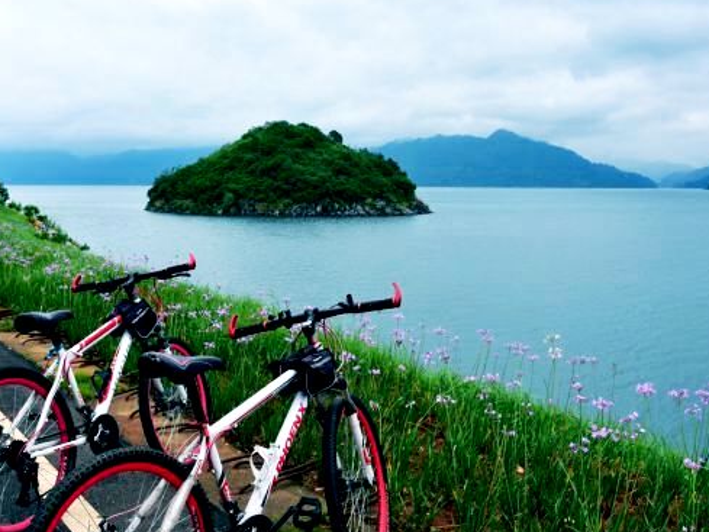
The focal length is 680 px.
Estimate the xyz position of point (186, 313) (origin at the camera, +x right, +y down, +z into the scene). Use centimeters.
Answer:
(-217, 62, 877)

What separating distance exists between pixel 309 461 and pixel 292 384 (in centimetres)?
157

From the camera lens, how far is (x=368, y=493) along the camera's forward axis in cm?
397

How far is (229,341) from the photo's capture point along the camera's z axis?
24.0ft

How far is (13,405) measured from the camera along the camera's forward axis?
157 inches

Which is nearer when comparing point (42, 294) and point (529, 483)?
point (529, 483)

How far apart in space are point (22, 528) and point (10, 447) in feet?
1.67

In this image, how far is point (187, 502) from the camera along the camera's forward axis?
2957 millimetres

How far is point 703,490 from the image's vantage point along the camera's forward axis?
14.3 ft

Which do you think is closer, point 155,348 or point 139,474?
point 139,474

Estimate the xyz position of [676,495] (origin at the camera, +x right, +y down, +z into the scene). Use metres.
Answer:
(2.14, 1.53, 4.54)

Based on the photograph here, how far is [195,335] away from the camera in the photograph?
7.80 m

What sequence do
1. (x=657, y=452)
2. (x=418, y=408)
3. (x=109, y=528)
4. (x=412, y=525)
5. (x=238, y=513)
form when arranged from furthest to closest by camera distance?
(x=418, y=408)
(x=657, y=452)
(x=412, y=525)
(x=238, y=513)
(x=109, y=528)

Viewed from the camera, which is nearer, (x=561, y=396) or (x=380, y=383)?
(x=380, y=383)

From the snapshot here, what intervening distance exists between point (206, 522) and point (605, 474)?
9.65 ft

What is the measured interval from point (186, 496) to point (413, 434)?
7.95 ft

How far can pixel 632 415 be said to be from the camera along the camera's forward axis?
16.4 ft

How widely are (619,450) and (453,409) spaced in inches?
53.9

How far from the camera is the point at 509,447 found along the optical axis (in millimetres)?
5047

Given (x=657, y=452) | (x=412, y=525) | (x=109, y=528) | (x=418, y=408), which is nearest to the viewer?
(x=109, y=528)

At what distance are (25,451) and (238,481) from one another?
4.83ft

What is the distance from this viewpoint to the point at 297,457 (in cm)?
498

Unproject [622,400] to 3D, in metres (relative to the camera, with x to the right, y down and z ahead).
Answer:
(8.31, 4.19, 21.19)
